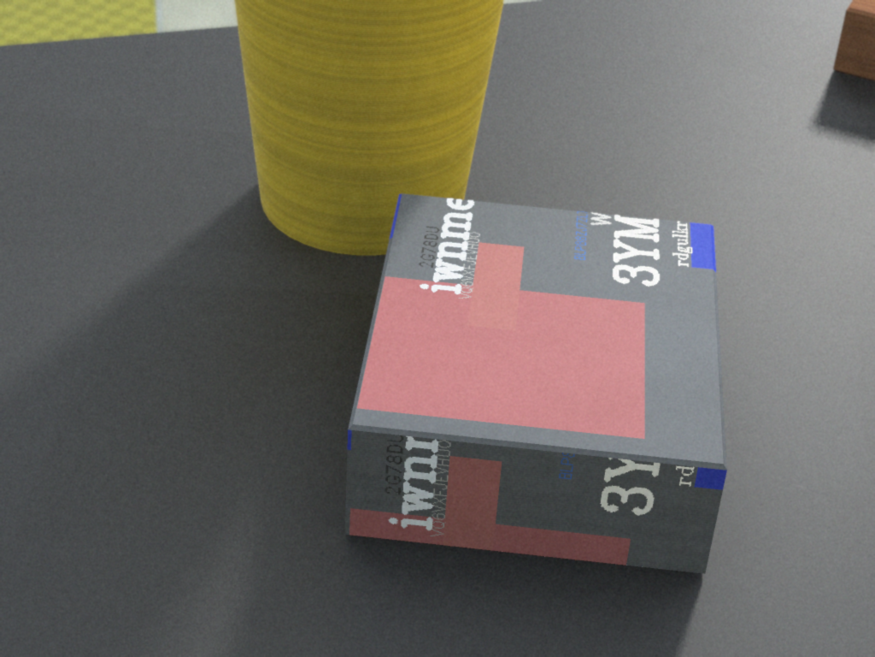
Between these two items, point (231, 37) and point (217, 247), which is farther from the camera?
point (231, 37)

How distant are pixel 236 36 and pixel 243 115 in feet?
0.152

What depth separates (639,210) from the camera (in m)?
0.443

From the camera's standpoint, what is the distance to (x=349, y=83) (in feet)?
1.265

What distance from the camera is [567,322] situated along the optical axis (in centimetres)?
35.4

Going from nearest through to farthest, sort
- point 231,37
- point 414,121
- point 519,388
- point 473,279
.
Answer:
point 519,388
point 473,279
point 414,121
point 231,37

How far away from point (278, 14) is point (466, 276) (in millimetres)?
74

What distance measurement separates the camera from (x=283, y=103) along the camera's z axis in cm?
39.7

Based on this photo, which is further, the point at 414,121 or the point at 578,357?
the point at 414,121

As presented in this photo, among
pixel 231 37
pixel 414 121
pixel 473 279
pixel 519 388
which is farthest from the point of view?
pixel 231 37

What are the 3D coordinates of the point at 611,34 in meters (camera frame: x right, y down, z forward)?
(0.053, -0.090, 0.522)

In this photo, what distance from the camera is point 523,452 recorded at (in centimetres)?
32.3

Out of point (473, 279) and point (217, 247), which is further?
point (217, 247)

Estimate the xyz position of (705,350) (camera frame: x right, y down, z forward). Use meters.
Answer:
(0.055, 0.004, 0.349)

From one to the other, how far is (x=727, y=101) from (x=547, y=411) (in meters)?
0.192

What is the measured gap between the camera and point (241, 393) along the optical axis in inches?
14.79

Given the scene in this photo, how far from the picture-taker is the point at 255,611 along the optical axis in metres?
0.324

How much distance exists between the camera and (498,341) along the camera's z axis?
0.348 meters

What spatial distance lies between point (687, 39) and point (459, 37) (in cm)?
15.5

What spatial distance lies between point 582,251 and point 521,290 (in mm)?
21

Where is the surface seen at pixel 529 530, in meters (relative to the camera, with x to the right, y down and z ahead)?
(0.018, 0.040, 0.335)

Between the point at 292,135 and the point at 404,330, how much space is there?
7.5 cm

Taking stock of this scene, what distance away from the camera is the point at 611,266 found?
371 millimetres
